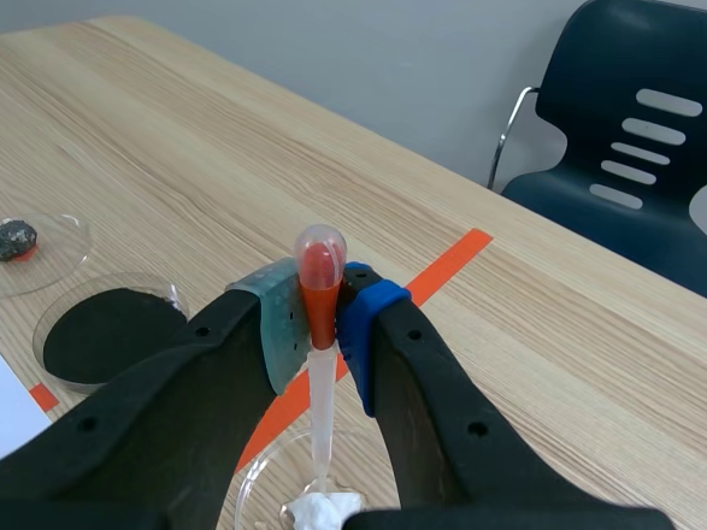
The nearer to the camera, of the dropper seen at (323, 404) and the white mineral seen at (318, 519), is the dropper.
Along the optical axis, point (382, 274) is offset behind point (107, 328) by 5.9 cm.
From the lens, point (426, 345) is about 8.0 cm away.
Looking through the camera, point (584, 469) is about 26.3 cm away.
